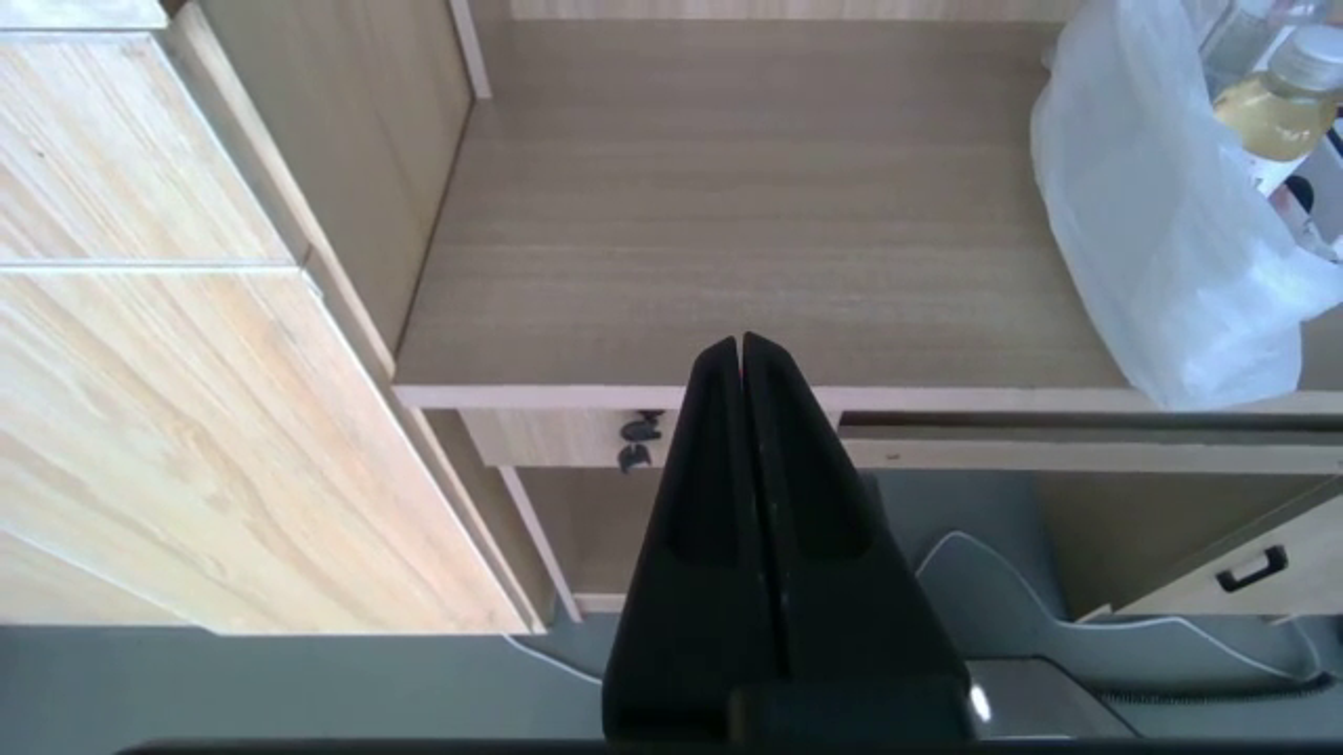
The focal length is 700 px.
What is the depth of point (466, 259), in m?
0.558
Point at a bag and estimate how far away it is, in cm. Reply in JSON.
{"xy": [1165, 210], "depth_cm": 43.6}
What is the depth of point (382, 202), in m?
0.487
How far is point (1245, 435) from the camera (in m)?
0.587
